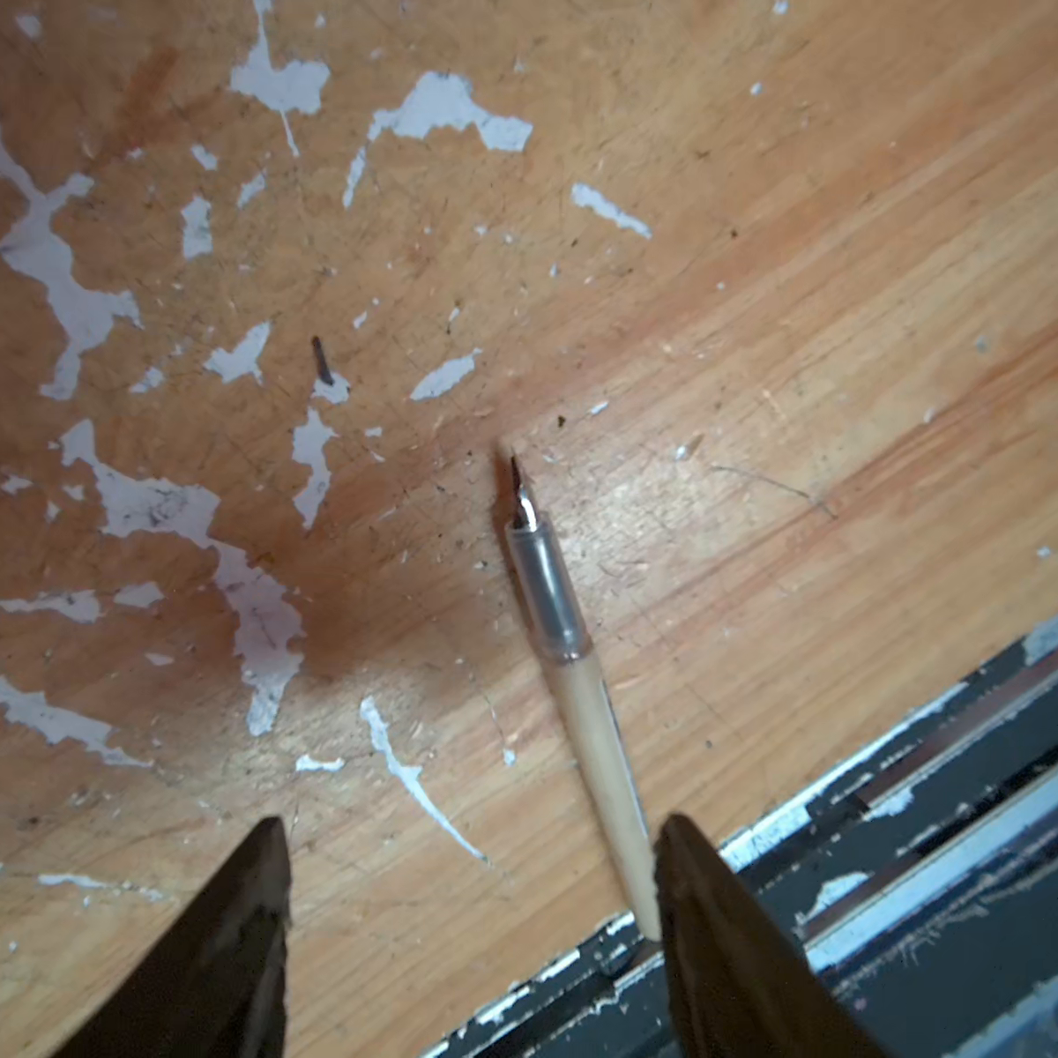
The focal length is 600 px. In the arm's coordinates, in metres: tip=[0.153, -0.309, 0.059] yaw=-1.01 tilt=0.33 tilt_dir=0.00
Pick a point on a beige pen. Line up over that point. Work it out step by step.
Beige pen: pixel (563, 644)
Where the gripper would land: (427, 705)
Error right in the image ≈ 0.031 m
Error up in the image ≈ 0.014 m
Image right, in the arm's axes = (cos(yaw), sin(yaw)) = (cos(-1.01), sin(-1.01)) = (0.532, -0.847)
Image up, in the arm's axes = (-sin(yaw), cos(yaw)) = (0.847, 0.532)
Move = error right * image right + error up * image up = 0.031 * (0.532, -0.847) + 0.014 * (0.847, 0.532) = (0.028, -0.019) m
Target = tip + move = (0.153, -0.309) + (0.028, -0.019) = (0.181, -0.328) m
Distance to move = sqrt(0.028^2 + (-0.019)^2) = 0.034 m
Lined up before moving (within 0.02 m)? 0.034 >= 0.02, so no
